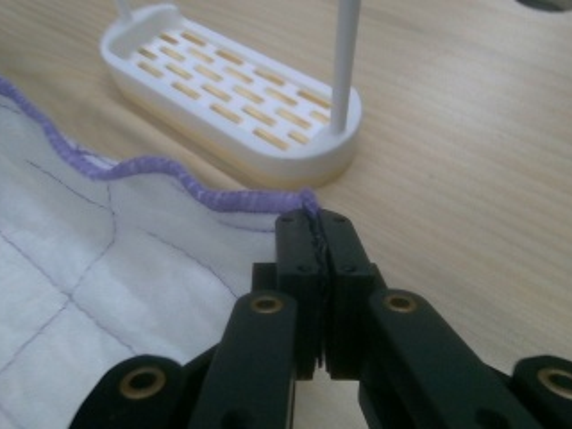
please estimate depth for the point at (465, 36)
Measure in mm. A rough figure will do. 256
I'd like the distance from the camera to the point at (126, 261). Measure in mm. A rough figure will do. 168
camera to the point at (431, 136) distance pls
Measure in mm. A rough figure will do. 211
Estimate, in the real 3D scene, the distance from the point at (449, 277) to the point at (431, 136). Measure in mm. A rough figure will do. 82
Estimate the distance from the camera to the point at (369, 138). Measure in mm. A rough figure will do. 211
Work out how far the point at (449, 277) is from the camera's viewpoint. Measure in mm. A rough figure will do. 168
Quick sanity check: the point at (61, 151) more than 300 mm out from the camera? no
